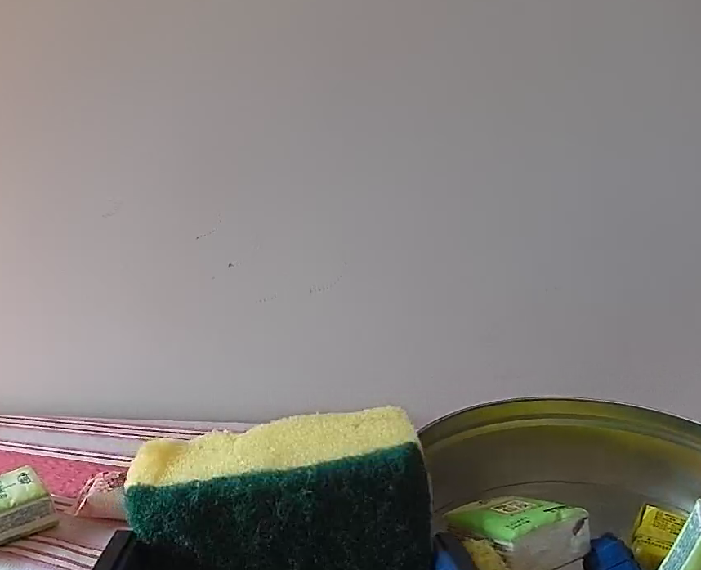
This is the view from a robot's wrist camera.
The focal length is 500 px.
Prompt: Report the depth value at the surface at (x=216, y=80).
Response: 15.4 inches

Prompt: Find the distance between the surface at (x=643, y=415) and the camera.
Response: 11.5 inches

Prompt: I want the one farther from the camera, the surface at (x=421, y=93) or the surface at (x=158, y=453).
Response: The surface at (x=421, y=93)

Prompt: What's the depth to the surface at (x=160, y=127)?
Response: 15.7 inches

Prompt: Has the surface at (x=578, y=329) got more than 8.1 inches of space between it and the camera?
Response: Yes

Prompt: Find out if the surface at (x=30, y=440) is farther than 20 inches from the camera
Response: No

